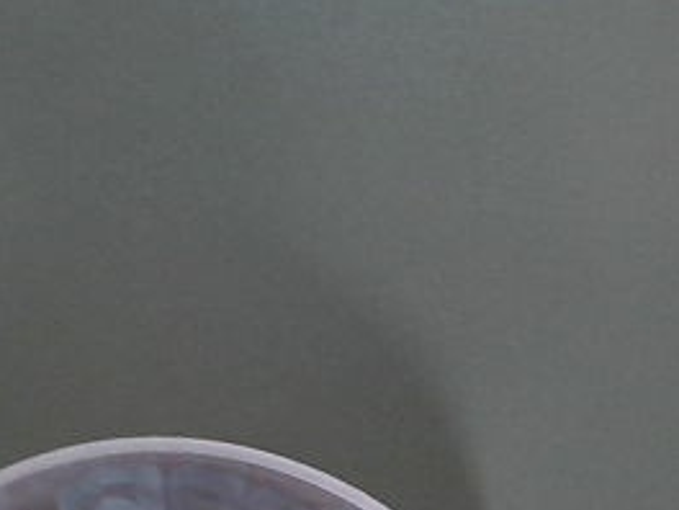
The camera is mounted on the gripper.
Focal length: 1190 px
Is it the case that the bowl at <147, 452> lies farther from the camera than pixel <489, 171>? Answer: No.
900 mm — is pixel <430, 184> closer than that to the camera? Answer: Yes.
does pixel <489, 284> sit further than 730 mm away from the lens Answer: No.
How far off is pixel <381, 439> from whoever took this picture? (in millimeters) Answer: I'd estimate 384 mm.
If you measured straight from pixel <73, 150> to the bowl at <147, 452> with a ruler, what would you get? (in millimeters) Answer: The distance is about 132 mm.
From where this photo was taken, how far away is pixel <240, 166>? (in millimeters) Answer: It's roughly 388 mm from the lens.
